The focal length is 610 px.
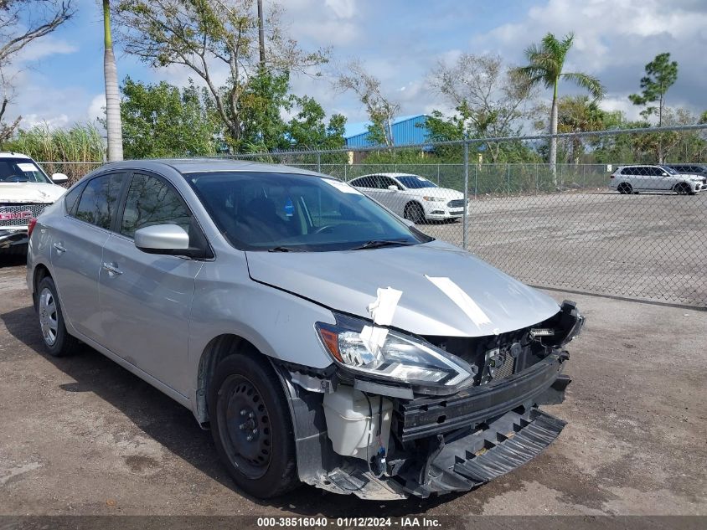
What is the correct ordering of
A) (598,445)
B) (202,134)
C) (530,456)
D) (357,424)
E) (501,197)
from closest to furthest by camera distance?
(357,424), (530,456), (598,445), (501,197), (202,134)

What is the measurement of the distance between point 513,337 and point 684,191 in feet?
26.8

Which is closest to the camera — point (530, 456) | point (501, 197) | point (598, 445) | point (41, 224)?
point (530, 456)

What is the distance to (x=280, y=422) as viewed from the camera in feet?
9.36

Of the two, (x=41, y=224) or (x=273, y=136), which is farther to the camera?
(x=273, y=136)

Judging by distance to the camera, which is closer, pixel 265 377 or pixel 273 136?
pixel 265 377

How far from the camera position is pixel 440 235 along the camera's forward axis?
12775 millimetres

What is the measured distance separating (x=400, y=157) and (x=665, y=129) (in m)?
17.4

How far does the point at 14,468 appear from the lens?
3495 mm

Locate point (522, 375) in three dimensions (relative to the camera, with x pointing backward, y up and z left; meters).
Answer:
(-3.08, -0.55, -0.85)

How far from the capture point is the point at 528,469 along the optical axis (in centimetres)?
357

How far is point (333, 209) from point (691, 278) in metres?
7.23

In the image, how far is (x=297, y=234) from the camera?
368 cm

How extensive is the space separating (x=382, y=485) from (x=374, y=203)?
240 centimetres

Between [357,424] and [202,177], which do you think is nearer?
[357,424]

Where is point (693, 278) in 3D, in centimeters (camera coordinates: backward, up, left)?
(-925, -20, -511)

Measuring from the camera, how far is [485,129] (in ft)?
124

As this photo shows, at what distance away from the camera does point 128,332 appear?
13.1ft

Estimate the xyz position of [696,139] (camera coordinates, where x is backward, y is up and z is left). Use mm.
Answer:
(-7507, 1534, -4188)

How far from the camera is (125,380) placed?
4843 mm

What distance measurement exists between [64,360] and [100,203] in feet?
4.99

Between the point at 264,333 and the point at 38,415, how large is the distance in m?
2.31

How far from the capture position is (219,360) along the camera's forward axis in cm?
333
